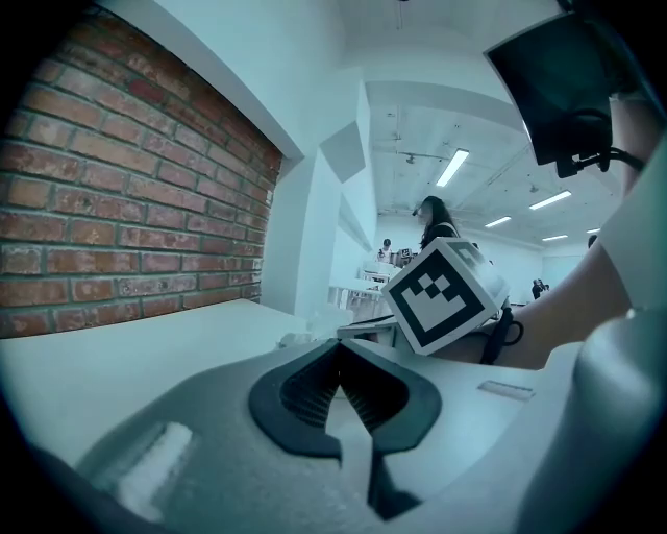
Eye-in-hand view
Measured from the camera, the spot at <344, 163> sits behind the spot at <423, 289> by 69.2 centimeters.
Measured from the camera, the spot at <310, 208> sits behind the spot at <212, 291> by 19.9 centimeters.
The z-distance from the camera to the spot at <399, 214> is 399.2 centimeters.
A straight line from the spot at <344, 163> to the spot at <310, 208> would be 40.0 centimeters long.
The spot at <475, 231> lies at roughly 369.8 centimeters from the camera.
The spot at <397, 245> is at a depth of 405.2 centimeters.
